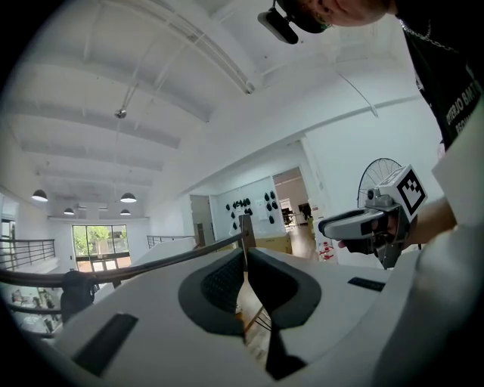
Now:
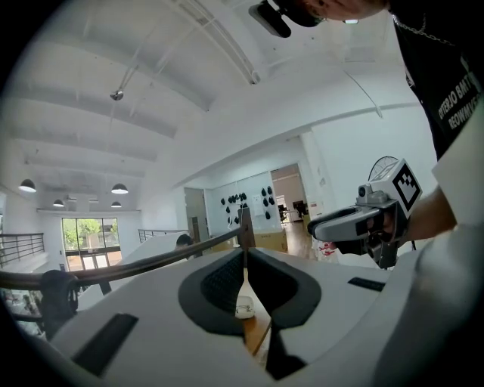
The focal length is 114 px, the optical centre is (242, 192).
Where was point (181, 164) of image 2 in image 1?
[186, 173]
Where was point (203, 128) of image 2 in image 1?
[205, 139]
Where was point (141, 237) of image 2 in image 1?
[149, 243]
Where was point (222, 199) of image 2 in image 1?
[227, 204]
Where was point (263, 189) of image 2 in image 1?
[266, 194]
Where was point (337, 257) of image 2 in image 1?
[337, 259]
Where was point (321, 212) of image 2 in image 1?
[322, 215]
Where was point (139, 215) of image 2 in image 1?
[148, 221]
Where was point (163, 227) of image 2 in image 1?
[171, 233]
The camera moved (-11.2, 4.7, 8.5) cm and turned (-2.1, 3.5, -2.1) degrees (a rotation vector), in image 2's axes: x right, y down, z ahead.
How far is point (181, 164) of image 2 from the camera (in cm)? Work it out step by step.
Match in image 1: (186, 173)
Lens distortion: small
Corrected for the turn = (186, 173) rotated by (2.1, -3.5, 2.1) degrees = (177, 166)
Parallax in x = 177 − 181 = -4 px, too small to triangulate
Estimated depth ≈ 248.3 cm
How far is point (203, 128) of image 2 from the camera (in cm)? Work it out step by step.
Match in image 1: (205, 139)
Lens distortion: too large to triangulate
Estimated depth ≈ 216.8 cm
